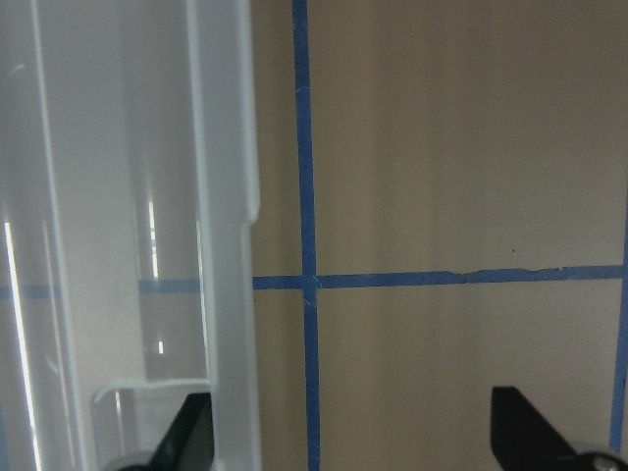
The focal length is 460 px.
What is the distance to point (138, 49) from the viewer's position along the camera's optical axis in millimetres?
305

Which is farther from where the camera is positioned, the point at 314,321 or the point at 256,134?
the point at 314,321

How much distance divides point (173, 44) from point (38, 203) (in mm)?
145

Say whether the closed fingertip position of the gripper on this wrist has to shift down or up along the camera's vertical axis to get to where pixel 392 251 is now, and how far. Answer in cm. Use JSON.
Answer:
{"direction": "up", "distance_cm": 4.6}

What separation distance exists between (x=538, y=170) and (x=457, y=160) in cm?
5.9

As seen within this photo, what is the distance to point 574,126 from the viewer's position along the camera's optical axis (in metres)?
0.321

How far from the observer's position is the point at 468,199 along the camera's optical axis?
327 millimetres

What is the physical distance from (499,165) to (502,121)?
1.20 inches

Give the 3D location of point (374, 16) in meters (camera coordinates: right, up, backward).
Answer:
(0.039, 0.147, -0.306)

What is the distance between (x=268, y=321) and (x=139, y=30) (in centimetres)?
21.8

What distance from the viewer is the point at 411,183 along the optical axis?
1.062ft

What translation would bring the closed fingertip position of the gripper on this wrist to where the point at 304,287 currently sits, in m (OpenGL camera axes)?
(-0.020, 0.019, -0.173)

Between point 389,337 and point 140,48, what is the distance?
0.267m

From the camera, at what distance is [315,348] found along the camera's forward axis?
1.116 feet

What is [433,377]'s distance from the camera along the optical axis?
34.6cm

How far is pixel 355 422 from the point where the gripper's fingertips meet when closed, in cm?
20.9

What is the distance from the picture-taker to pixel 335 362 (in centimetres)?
34.2

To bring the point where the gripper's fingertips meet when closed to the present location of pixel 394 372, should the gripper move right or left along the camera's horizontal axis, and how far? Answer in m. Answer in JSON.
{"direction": "right", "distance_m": 0.048}

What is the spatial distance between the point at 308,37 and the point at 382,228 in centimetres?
14.0

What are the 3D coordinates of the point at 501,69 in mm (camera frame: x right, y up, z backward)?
(128, 114, -313)

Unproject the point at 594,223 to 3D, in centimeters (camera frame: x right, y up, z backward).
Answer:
(20.3, 0.9, -33.2)

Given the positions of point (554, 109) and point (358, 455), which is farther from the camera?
point (358, 455)

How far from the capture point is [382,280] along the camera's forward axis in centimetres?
33.4

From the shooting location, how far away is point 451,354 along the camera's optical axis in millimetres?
344
